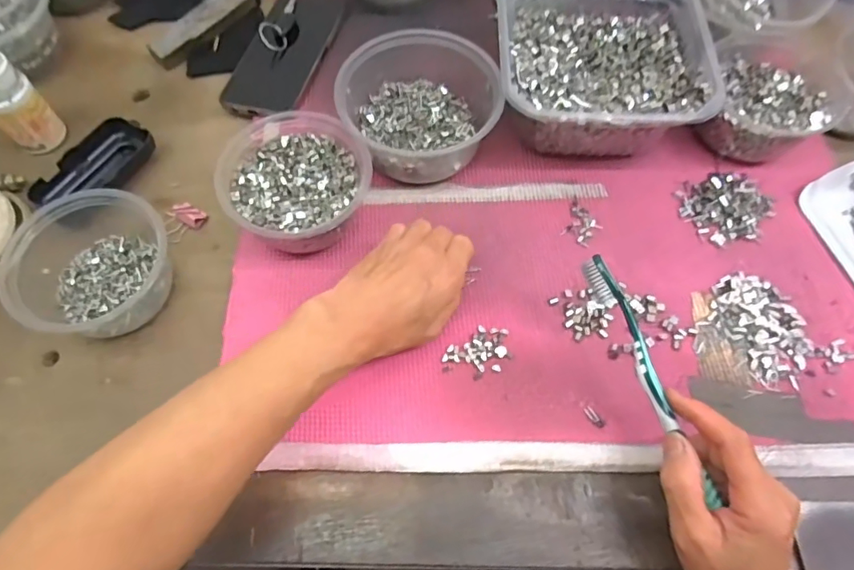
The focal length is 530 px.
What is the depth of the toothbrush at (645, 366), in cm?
34.2
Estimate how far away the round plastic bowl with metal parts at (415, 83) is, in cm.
46.3
